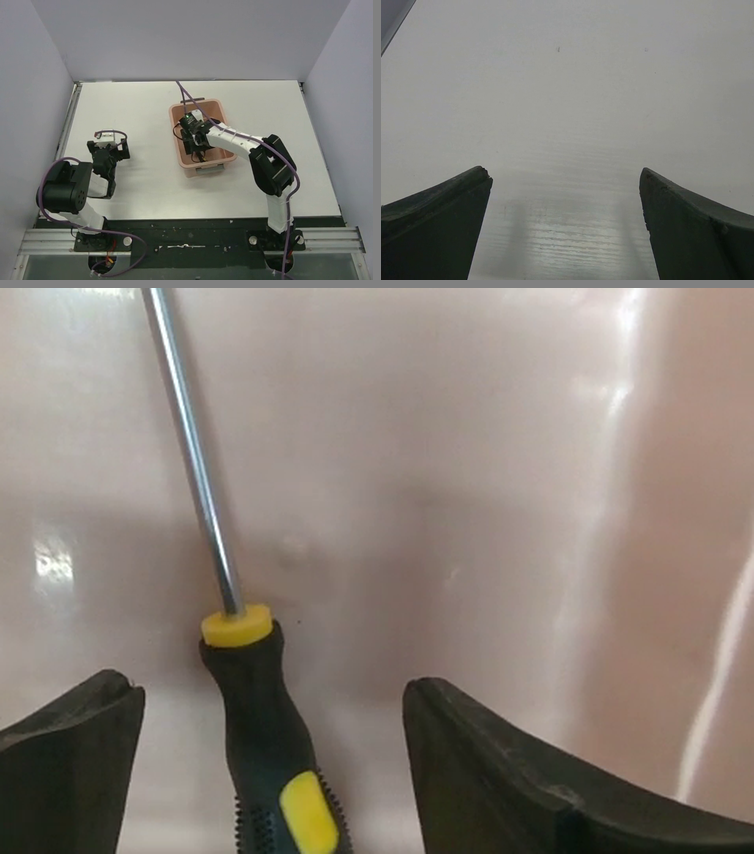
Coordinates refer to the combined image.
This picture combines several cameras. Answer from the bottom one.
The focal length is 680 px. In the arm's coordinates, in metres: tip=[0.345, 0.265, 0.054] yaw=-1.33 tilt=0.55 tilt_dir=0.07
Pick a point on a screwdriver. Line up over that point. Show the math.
Screwdriver: at (237, 627)
Spot straight below the gripper: (265, 661)
Offset right in the image ~ -0.006 m
Offset up in the image ~ 0.008 m
Image right, in the arm's axes = (cos(yaw), sin(yaw)) = (cos(-1.33), sin(-1.33)) = (0.238, -0.971)
Image up, in the arm's axes = (-sin(yaw), cos(yaw)) = (0.971, 0.238)
Move = offset right * image right + offset up * image up = -0.006 * (0.238, -0.971) + 0.008 * (0.971, 0.238) = (0.006, 0.008) m
New position = tip + move = (0.345, 0.265) + (0.006, 0.008) = (0.351, 0.273) m
Length of the move = sqrt(0.006**2 + 0.008**2) = 0.010 m
Lined up already (within 0.02 m)? 0.010 < 0.02, so yes
